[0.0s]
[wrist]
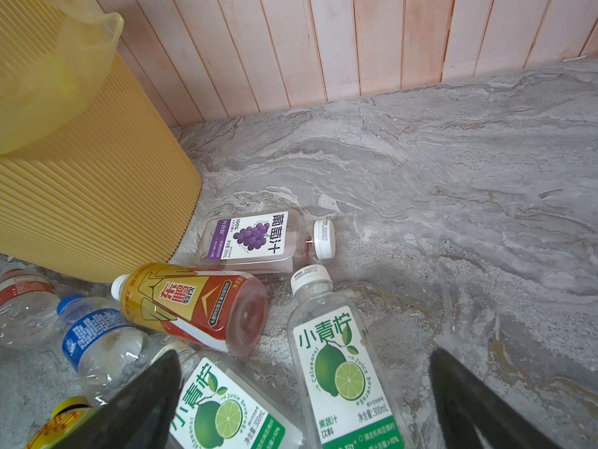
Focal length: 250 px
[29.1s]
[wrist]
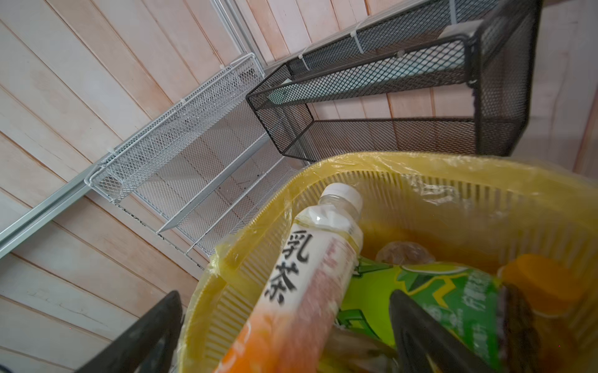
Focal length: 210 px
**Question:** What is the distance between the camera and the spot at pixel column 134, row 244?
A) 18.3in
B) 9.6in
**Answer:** A) 18.3in

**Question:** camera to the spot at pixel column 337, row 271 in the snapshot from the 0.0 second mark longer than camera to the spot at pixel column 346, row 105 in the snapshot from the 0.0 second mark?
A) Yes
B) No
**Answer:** B) No

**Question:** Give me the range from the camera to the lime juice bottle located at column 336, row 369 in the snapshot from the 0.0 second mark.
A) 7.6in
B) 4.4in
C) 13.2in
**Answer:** A) 7.6in

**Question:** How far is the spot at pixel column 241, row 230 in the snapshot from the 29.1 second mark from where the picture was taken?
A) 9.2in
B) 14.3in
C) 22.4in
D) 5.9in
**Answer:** A) 9.2in

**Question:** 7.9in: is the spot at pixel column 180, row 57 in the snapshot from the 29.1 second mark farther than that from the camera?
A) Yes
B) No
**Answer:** A) Yes

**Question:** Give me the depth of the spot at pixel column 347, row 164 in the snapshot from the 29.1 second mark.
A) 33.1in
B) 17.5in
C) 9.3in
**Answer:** C) 9.3in

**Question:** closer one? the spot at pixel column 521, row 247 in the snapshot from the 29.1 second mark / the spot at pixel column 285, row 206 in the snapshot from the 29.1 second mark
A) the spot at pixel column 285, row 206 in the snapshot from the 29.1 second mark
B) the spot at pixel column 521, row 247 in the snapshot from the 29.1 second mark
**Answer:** B) the spot at pixel column 521, row 247 in the snapshot from the 29.1 second mark

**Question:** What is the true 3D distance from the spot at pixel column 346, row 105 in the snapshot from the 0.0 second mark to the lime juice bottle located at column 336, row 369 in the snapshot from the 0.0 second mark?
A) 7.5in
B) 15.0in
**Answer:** B) 15.0in

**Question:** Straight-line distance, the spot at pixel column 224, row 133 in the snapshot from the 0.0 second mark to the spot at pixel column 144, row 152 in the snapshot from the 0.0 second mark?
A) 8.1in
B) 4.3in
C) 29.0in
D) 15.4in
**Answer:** A) 8.1in

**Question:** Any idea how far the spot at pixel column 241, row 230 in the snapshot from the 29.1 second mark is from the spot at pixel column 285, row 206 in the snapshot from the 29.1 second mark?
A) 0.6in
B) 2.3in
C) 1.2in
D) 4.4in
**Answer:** B) 2.3in

